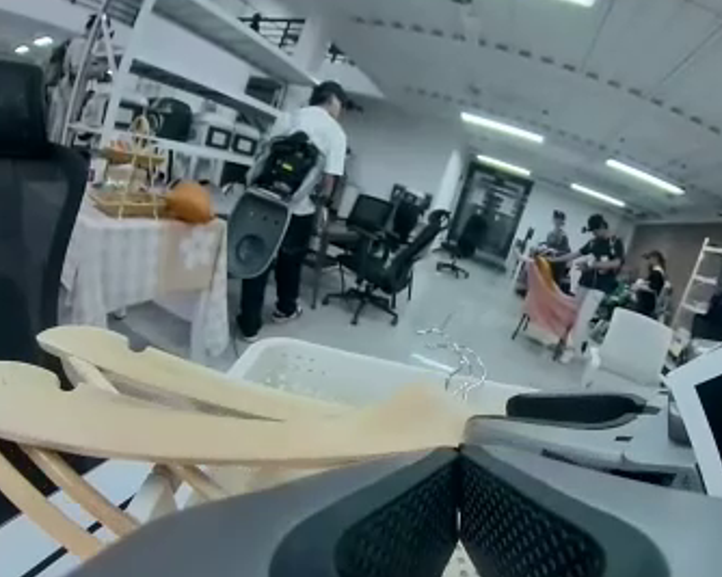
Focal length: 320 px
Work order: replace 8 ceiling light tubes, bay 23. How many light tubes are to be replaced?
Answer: The work order says to replace 8 light tubes.
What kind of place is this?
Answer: It is an indoor office or workshop space with desks, chairs and shelves.
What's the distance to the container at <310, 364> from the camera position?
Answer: Roughly 0.29 m
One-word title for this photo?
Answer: Hangers
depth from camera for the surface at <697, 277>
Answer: Roughly 2.73 m
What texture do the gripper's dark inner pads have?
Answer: They have a grid of small dimples or holes.
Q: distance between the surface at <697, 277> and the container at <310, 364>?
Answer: Roughly 4.86 m
